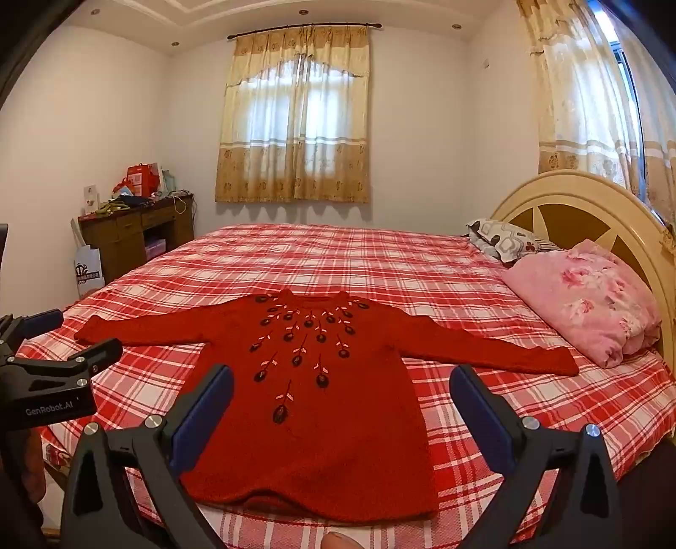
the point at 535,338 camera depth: 19.1 inches
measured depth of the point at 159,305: 22.5 inches
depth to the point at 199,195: 92.4 inches
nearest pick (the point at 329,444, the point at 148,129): the point at 329,444
